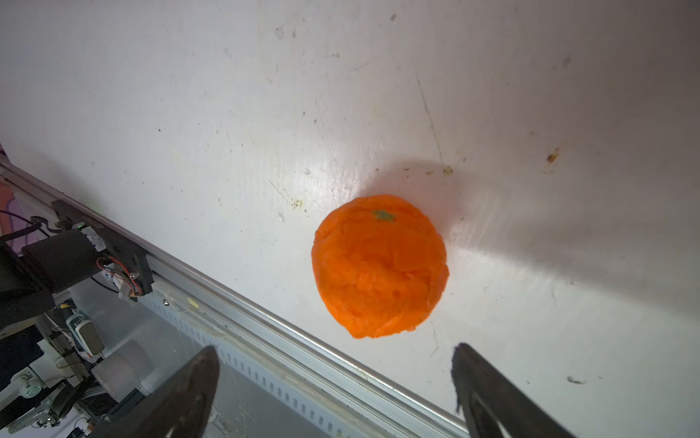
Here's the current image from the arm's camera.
Along the approach axis only, how far from the fingertips to the orange?
Answer:
0.8 in
What planar move lines the claw up with the orange, no forward motion?
Answer:
right by 0.6 in, up by 1.2 in
